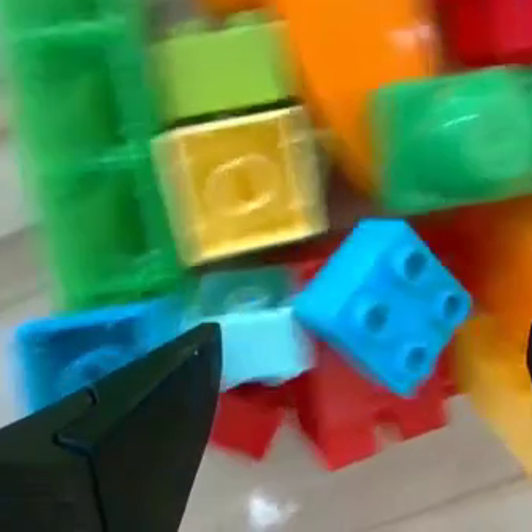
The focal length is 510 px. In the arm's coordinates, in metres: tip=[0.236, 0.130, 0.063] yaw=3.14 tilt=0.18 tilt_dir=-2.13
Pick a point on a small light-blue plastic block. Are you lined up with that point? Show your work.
Small light-blue plastic block: pixel (385, 304)
Where the gripper would land: (370, 322)
Gap right in the image ≈ 0.004 m
Gap up in the image ≈ 0.003 m
Image right, in the arm's axes = (cos(yaw), sin(yaw)) = (cos(3.14), sin(3.14)) = (-1.000, 0.002)
Image up, in the arm's axes = (-sin(yaw), cos(yaw)) = (-0.002, -1.000)
Move = gap right * image right + gap up * image up = 0.004 * (-1.000, 0.002) + 0.003 * (-0.002, -1.000) = (-0.004, -0.003) m
Target = tip + move = (0.236, 0.130) + (-0.004, -0.003) = (0.232, 0.127) m
Distance to move = sqrt((-0.004)^2 + (-0.003)^2) = 0.005 m
Lined up (within 0.02 m)? 0.005 < 0.02, so yes
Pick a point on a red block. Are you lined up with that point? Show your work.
Red block: pixel (523, 11)
Where the gripper would land: (370, 322)
Gap right in the image ≈ 0.037 m
Gap up in the image ≈ 0.071 m
Image right, in the arm's axes = (cos(yaw), sin(yaw)) = (cos(3.14), sin(3.14)) = (-1.000, 0.002)
Image up, in the arm's axes = (-sin(yaw), cos(yaw)) = (-0.002, -1.000)
Move = gap right * image right + gap up * image up = 0.037 * (-1.000, 0.002) + 0.071 * (-0.002, -1.000) = (-0.037, -0.071) m
Target = tip + move = (0.236, 0.130) + (-0.037, -0.071) = (0.199, 0.059) m
Distance to move = sqrt((-0.037)^2 + (-0.071)^2) = 0.080 m
Lined up (within 0.02 m)? 0.080 >= 0.02, so no
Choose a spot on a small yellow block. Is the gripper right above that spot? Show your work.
Small yellow block: pixel (238, 162)
Where the gripper would land: (370, 322)
Gap right in the image ≈ -0.031 m
Gap up in the image ≈ 0.037 m
Image right, in the arm's axes = (cos(yaw), sin(yaw)) = (cos(3.14), sin(3.14)) = (-1.000, 0.002)
Image up, in the arm's axes = (-sin(yaw), cos(yaw)) = (-0.002, -1.000)
Move = gap right * image right + gap up * image up = -0.031 * (-1.000, 0.002) + 0.037 * (-0.002, -1.000) = (0.031, -0.037) m
Target = tip + move = (0.236, 0.130) + (0.031, -0.037) = (0.267, 0.093) m
Distance to move = sqrt(0.031^2 + (-0.037)^2) = 0.048 m
Lined up (within 0.02 m)? 0.048 >= 0.02, so no
